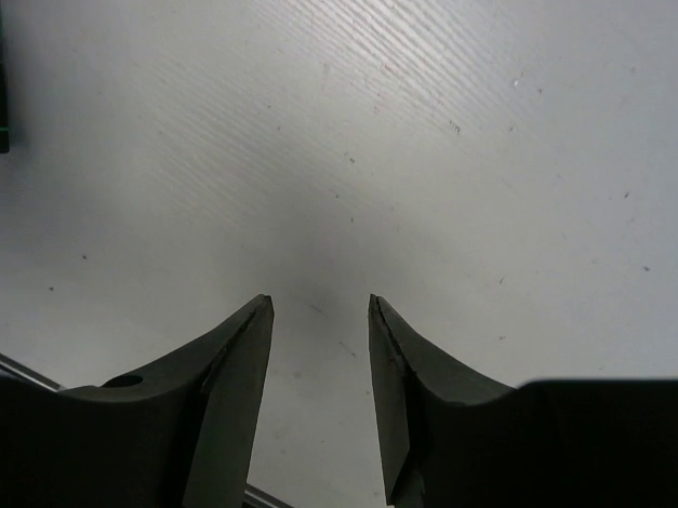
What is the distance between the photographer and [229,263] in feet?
0.87

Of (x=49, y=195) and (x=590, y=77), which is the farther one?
(x=49, y=195)

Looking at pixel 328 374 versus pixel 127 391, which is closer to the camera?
pixel 127 391

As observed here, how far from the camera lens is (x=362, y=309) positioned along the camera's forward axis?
0.27 metres

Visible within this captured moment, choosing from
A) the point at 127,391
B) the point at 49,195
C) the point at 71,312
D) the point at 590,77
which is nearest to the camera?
the point at 127,391

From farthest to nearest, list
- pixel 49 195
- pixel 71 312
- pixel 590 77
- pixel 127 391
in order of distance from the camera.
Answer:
pixel 71 312
pixel 49 195
pixel 590 77
pixel 127 391

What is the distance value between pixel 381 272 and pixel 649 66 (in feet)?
0.60

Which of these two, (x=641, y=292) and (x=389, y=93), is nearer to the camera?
(x=389, y=93)

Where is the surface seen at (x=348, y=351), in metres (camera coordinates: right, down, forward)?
(0.007, 0.066, 0.285)

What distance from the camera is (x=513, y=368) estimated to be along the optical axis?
0.29m

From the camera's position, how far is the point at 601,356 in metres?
0.28

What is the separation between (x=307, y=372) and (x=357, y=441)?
7.0cm

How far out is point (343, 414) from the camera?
303 millimetres

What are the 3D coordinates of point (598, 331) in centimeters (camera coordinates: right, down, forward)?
(17.2, 5.1, 27.8)

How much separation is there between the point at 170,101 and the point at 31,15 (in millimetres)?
80

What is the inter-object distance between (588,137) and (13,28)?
1.046ft

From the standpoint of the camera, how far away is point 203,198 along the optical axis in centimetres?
25.2

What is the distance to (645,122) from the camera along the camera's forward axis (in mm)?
236

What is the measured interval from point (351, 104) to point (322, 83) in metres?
0.02

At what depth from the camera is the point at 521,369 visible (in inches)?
11.35

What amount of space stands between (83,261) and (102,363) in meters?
0.08

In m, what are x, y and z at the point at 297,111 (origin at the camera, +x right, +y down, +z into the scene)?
(-0.023, -0.079, 0.235)

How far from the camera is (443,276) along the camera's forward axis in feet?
0.87
